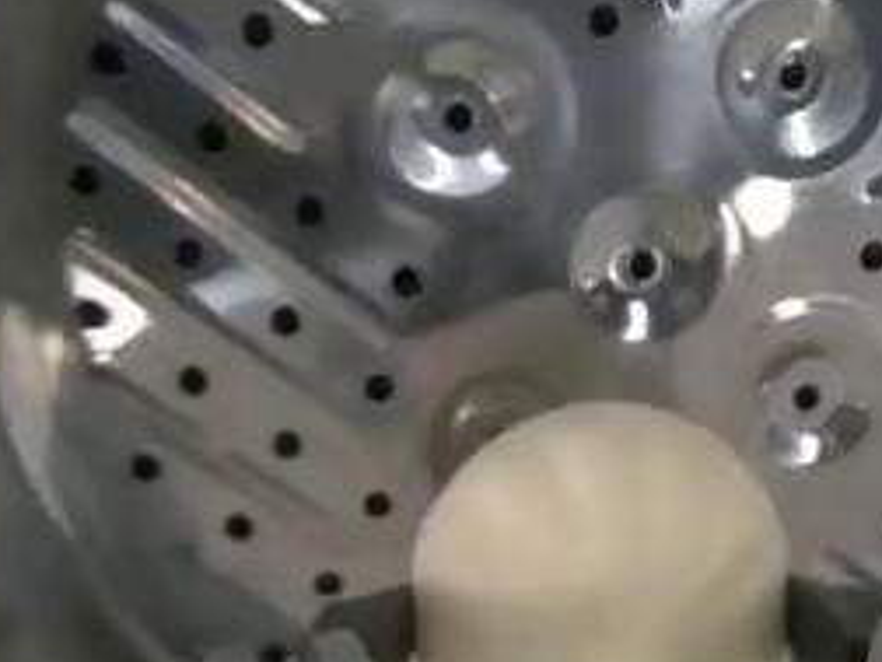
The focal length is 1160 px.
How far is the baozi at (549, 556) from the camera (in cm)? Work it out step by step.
Physical span ≈ 7.4 cm
Opposite edges: (414, 556), (789, 556)
Span in the image = 789 - 414 = 375 px
Depth = focal length * physical span / span in the image = 1160 * 7.4 / 375 = 22.9 cm
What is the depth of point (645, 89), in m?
0.24
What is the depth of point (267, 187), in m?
0.23
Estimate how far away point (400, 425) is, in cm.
25.3
